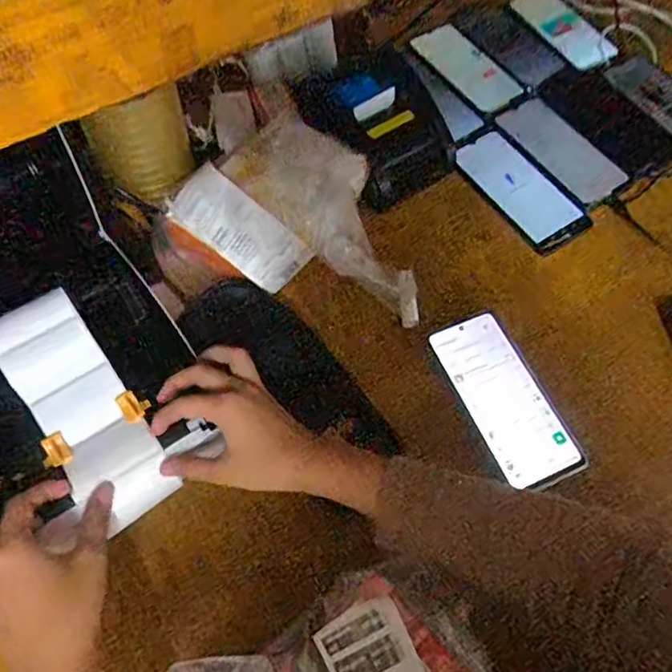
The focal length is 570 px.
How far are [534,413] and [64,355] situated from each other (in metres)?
0.393

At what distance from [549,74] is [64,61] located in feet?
2.172

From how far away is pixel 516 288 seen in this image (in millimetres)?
589

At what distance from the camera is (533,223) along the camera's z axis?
62.1 cm

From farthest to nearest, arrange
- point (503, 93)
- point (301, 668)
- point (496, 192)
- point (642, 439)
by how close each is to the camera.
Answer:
point (503, 93)
point (496, 192)
point (642, 439)
point (301, 668)

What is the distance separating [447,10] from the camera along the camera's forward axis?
726 mm

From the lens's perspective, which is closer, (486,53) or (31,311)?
(31,311)

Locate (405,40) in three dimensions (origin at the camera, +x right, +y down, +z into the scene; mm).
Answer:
(90, -384, 742)

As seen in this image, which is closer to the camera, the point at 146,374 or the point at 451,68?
the point at 146,374

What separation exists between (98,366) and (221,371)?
0.319 ft

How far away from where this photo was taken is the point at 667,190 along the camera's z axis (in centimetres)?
66.7

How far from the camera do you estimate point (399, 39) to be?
2.409ft

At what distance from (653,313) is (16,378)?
1.860ft

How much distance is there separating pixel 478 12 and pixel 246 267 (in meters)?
0.481

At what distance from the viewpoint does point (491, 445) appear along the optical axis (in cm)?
50.0

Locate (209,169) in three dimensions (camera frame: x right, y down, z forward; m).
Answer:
(-0.112, -0.148, 0.507)

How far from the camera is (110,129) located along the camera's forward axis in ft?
1.728

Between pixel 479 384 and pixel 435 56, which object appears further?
pixel 435 56

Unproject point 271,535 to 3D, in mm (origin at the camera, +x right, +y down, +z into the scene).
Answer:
(-44, 135, 388)

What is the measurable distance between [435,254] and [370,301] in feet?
0.467

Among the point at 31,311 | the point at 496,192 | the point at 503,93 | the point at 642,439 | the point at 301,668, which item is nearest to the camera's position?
the point at 301,668

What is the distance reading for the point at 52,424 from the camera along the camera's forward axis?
417 millimetres

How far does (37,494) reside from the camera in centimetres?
37.1
